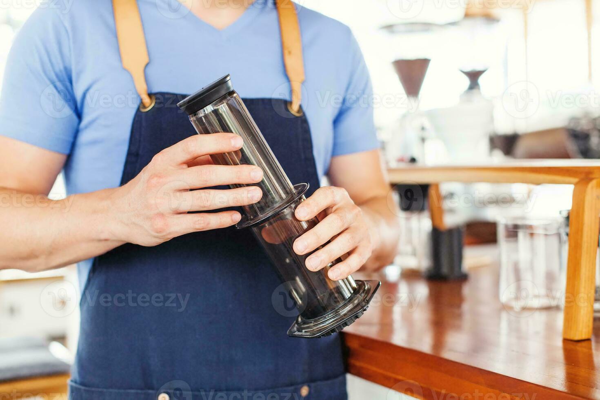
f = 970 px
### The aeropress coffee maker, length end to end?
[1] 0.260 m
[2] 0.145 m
1

